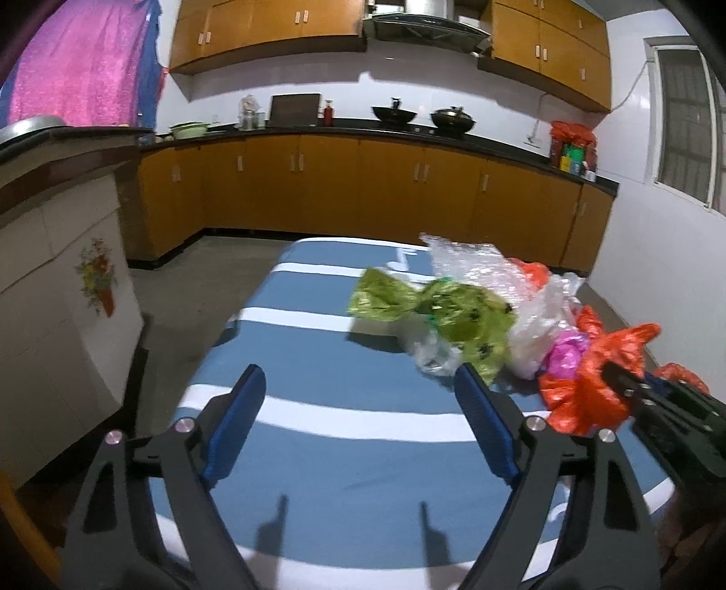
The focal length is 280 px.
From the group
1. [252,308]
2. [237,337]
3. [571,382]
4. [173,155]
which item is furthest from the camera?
[173,155]

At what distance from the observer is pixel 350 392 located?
0.23 metres

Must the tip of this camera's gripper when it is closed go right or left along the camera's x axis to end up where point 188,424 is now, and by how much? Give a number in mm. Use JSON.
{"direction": "left", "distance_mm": 50}

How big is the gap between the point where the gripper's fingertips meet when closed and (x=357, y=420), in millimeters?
100

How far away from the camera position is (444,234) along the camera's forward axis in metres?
1.68

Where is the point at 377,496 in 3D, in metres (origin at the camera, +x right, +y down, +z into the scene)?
(0.011, 0.134, 0.152)

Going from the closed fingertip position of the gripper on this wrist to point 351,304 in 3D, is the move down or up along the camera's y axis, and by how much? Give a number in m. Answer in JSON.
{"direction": "up", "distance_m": 0.027}

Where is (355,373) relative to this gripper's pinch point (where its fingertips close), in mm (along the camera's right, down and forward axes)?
(-5, 36, 121)

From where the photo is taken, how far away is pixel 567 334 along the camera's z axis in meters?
0.23

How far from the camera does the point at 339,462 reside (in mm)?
174

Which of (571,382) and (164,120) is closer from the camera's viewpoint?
(571,382)

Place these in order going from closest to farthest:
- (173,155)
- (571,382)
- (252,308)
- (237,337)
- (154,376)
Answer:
1. (571,382)
2. (237,337)
3. (252,308)
4. (154,376)
5. (173,155)

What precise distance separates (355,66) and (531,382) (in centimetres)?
227.2

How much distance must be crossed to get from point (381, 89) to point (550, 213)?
4.921ft

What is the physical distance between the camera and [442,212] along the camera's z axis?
160.6 cm

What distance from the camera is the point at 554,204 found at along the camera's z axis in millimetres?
1452

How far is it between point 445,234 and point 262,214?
1.20m

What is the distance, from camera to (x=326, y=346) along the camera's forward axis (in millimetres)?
281

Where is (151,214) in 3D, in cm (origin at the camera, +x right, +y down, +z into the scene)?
(-120.7, -47.5, 121.5)

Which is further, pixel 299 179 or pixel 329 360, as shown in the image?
pixel 299 179

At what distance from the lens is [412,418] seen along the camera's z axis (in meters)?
0.21

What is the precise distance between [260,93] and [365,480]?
8.183 ft

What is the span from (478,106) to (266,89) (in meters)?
1.68

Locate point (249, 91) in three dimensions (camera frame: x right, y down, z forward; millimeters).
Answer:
(-925, -1693, 1692)

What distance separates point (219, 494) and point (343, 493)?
86 millimetres

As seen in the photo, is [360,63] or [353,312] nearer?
[353,312]

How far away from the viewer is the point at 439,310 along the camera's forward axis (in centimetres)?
25.8
